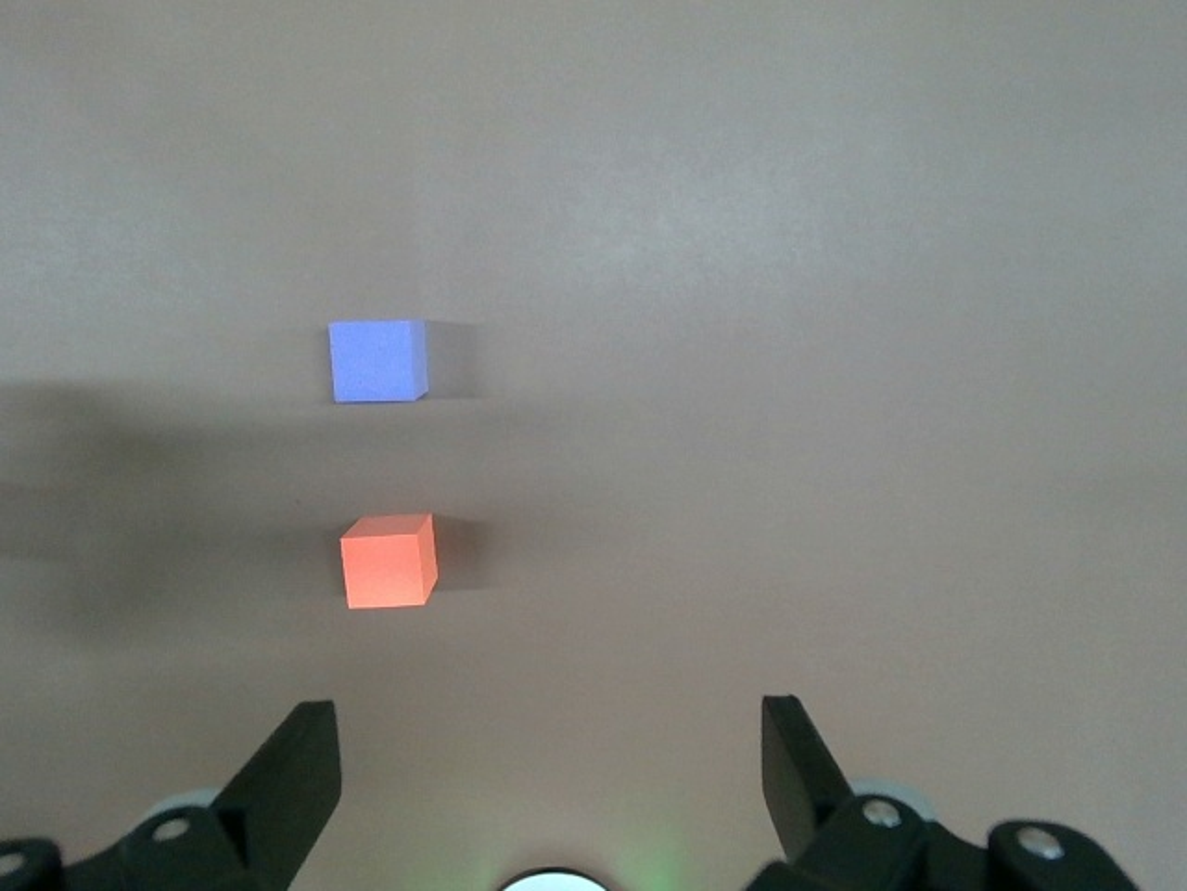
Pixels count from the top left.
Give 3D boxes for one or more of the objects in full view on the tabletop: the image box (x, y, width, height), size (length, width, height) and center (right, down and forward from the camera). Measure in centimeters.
orange cube: [341, 514, 97, 95], [6.8, 6.7, 5.8], [-16.5, 9.2, 60.1] cm

